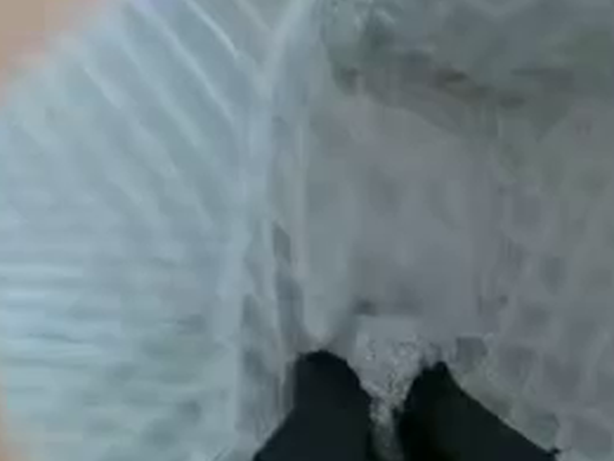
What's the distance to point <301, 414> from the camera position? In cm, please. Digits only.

8.5

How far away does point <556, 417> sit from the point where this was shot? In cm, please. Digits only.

11.7

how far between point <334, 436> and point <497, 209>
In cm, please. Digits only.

6.4

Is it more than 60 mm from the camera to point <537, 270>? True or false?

True.

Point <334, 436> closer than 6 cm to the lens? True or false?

False.

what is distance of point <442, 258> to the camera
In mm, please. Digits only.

123

